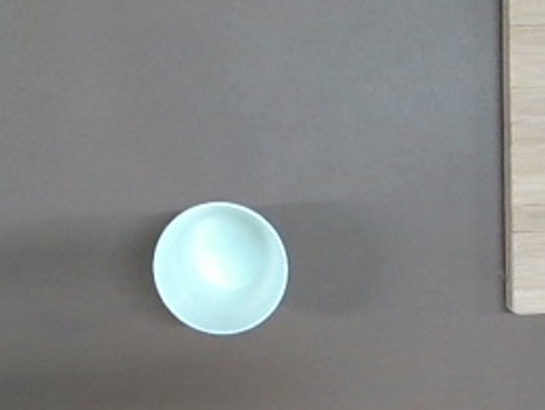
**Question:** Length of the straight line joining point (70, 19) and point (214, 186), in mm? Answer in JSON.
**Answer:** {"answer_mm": 140}

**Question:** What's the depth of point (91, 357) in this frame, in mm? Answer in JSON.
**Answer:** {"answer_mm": 540}

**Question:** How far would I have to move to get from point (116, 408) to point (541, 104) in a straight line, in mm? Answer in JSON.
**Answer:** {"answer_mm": 348}

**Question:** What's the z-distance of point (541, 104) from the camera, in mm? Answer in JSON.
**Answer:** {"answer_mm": 511}

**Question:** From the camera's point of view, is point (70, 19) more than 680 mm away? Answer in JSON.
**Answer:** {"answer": false}

